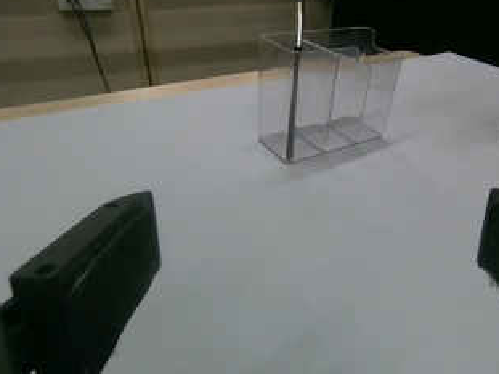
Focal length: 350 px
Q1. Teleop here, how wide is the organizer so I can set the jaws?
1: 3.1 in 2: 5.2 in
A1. 2

